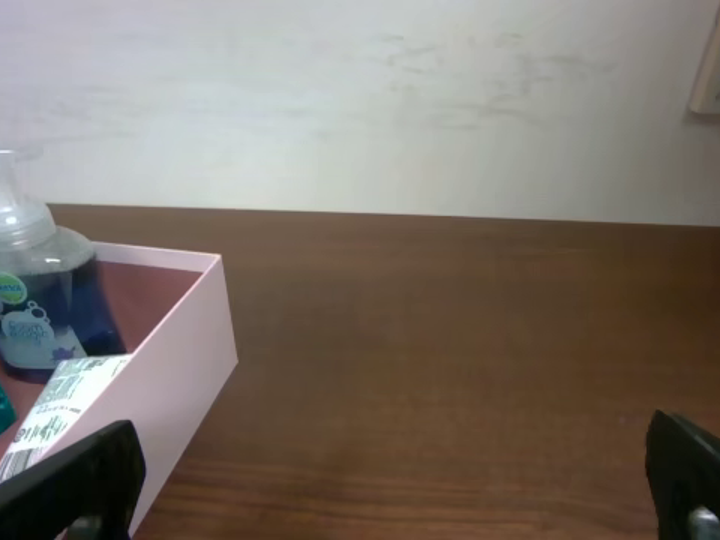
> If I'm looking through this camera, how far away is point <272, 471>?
28.8 cm
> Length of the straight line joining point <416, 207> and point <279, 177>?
17.7 cm
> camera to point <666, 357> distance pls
38.1 cm
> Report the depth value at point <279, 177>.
61.5 cm
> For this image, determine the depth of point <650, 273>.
49.8 cm
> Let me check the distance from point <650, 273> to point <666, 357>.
14.7 cm
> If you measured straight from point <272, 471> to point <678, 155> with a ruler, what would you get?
57.1 cm
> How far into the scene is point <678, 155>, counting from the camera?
56.2 cm
